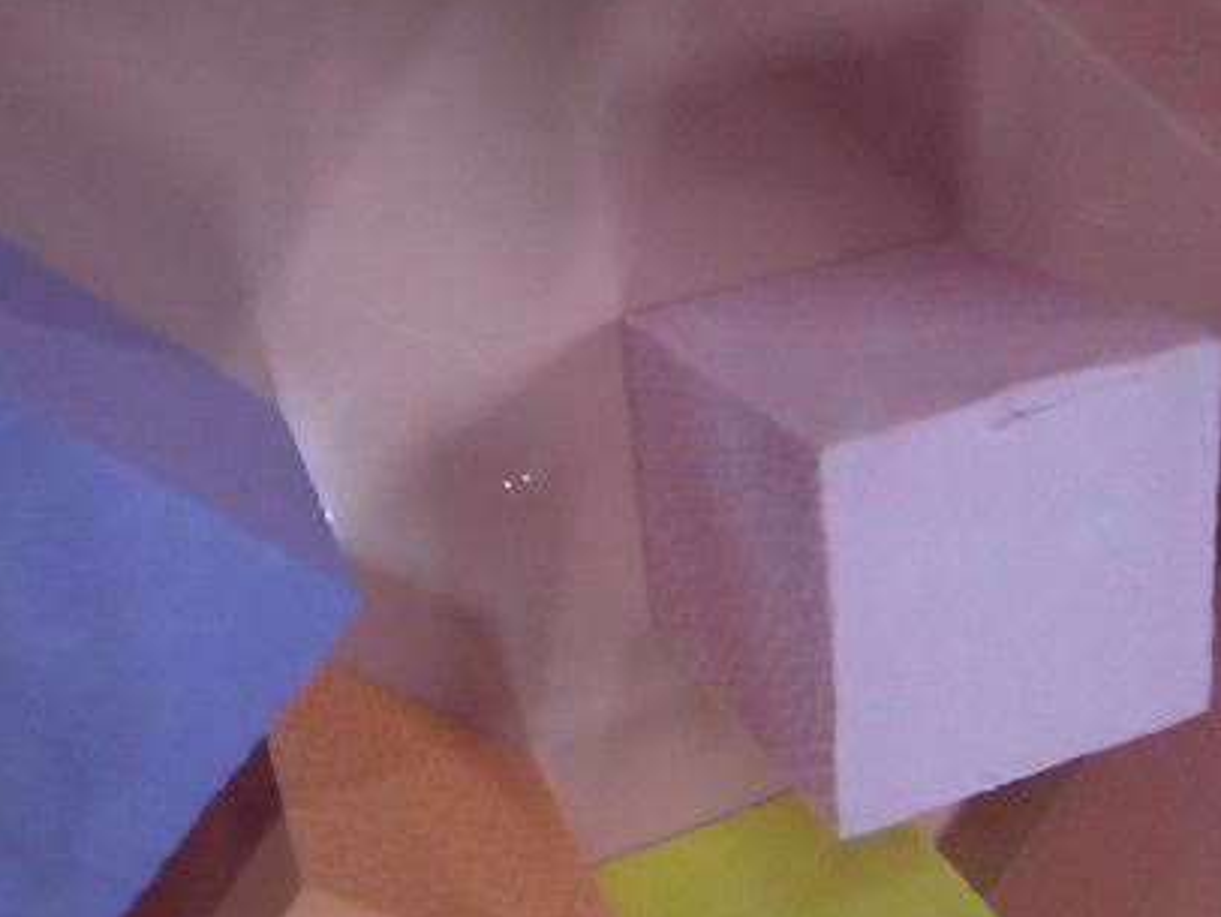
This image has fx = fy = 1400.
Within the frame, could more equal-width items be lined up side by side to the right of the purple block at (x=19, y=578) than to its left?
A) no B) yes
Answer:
B) yes
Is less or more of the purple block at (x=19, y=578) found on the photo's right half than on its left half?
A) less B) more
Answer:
A) less
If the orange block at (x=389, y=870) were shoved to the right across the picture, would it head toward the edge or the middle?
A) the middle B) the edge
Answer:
A) the middle
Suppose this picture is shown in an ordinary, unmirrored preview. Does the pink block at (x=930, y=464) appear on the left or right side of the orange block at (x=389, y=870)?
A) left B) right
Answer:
B) right
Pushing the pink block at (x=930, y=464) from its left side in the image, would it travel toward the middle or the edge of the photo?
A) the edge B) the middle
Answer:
A) the edge
